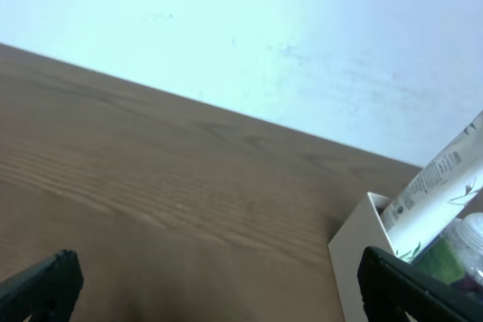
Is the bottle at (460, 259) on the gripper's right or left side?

The side of the gripper that the bottle at (460, 259) is on is the right.

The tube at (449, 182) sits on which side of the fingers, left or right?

Compared with the jaws, the tube at (449, 182) is off to the right.

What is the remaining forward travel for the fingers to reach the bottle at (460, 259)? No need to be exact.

Along where the gripper points, the separation between its tips and the bottle at (460, 259) is 12 centimeters.

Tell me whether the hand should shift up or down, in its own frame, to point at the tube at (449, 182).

In the gripper's own frame, pointing straight at the tube at (449, 182) requires the gripper to move down.

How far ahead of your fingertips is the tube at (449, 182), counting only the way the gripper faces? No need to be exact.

The forward distance from the fingertips along the tool axis to the tube at (449, 182) is 14 centimeters.

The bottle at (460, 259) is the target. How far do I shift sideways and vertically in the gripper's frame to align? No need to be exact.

To center the bottle at (460, 259) on the tool axis, the gripper moves 22 centimeters right and 12 centimeters down.

